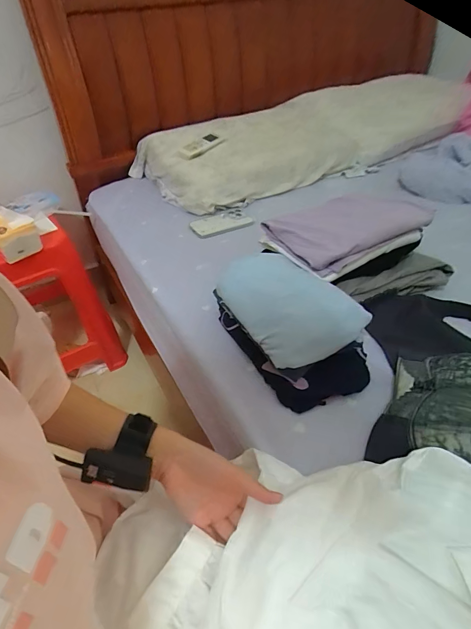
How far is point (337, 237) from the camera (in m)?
0.546
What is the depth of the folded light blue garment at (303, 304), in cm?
51.8
